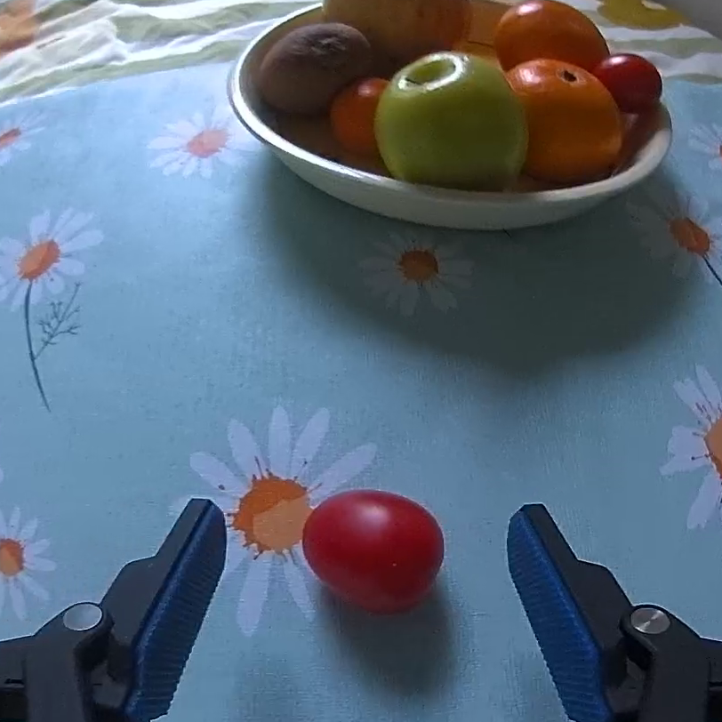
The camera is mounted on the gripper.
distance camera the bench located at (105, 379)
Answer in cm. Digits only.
17.3
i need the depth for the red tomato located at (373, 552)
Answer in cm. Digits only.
12.1
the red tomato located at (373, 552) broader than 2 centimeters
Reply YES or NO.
YES
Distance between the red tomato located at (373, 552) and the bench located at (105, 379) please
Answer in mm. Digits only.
112
